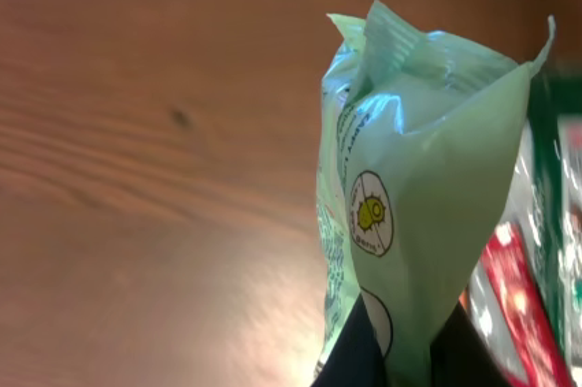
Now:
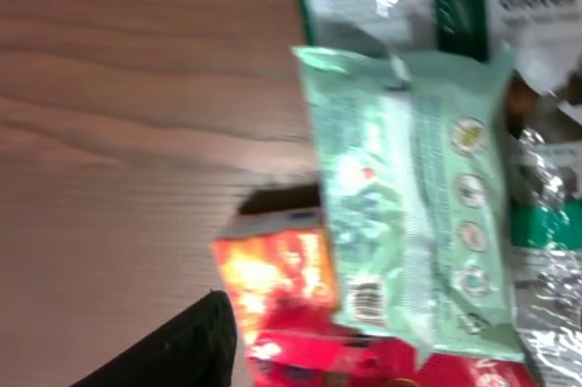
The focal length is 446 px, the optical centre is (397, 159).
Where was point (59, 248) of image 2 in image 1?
[265, 298]
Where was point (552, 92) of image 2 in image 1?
out of view
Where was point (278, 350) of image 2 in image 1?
hidden
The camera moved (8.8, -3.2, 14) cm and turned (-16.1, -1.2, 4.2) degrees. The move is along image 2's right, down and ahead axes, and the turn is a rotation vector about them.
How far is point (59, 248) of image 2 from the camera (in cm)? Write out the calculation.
Same point in image 1: (265, 298)
Lens distortion: small
Corrected for the turn = (265, 298) rotated by (16.1, 1.2, -4.2) degrees = (287, 176)
Shift in x = 287 − 59 = 228 px
Pixels from centre = 287 − 397 = -110 px
Depth = (focal length × move right − pixels from centre × move ahead) ÷ shift = (446 × 8.8 − (-110) × 14) ÷ 228 = (3924.8 − (-1540)) ÷ 228 = 5464.8 ÷ 228 = 24.0 cm
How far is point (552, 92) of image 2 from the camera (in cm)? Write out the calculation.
Same point in image 1: out of view, so can't triangulate
Depth by eye ≈ 16.8 cm
